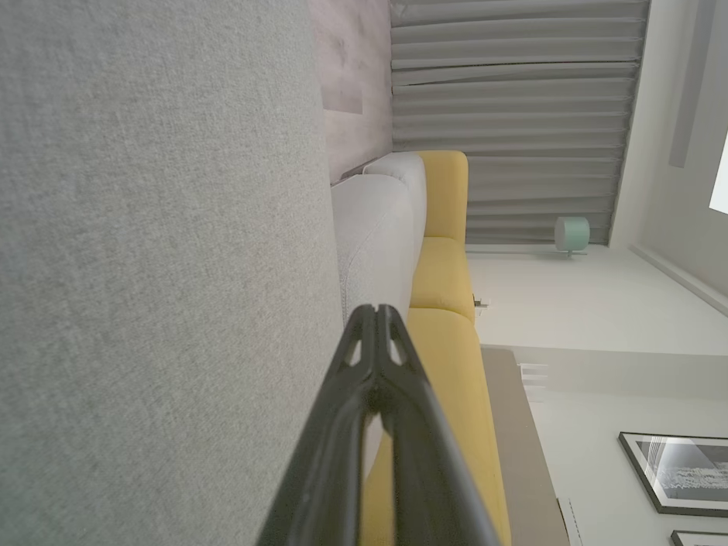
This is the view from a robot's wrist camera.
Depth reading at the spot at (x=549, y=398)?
roughly 6.4 feet

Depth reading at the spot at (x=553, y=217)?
roughly 11.5 feet

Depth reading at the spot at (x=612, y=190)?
roughly 11.0 feet

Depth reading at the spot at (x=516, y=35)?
roughly 10.0 feet

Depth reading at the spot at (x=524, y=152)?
roughly 11.0 feet

